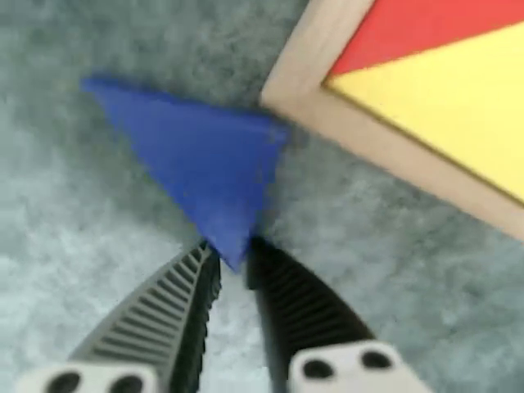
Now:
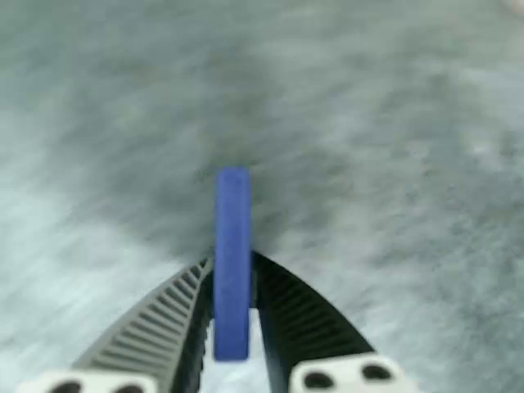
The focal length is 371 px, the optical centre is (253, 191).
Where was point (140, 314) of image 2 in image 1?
on the gripper
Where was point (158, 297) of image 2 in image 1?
on the gripper
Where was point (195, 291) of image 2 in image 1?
on the gripper
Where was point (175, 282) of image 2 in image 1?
on the gripper
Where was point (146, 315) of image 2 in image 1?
on the gripper
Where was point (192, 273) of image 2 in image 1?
on the gripper
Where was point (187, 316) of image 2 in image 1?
on the gripper
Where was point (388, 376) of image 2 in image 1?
on the gripper
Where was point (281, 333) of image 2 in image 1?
on the gripper
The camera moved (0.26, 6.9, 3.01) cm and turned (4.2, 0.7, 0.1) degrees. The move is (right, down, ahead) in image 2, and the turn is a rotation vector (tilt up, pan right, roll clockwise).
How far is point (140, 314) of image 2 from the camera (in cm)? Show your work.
In image 1: it moves with the camera, so can't triangulate
Depth by eye: about 8.9 cm
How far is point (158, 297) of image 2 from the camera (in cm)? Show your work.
In image 1: it moves with the camera, so can't triangulate
Depth by eye: about 9.5 cm
